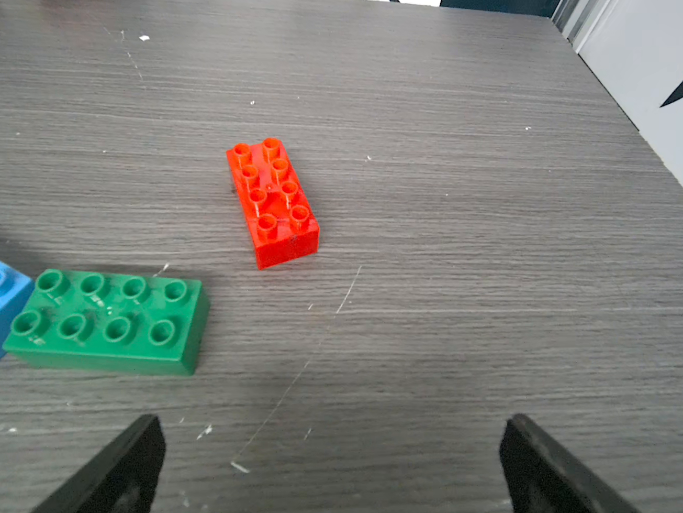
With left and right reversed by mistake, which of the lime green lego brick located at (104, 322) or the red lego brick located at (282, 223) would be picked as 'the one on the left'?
the red lego brick

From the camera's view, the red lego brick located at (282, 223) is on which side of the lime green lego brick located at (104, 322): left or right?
right

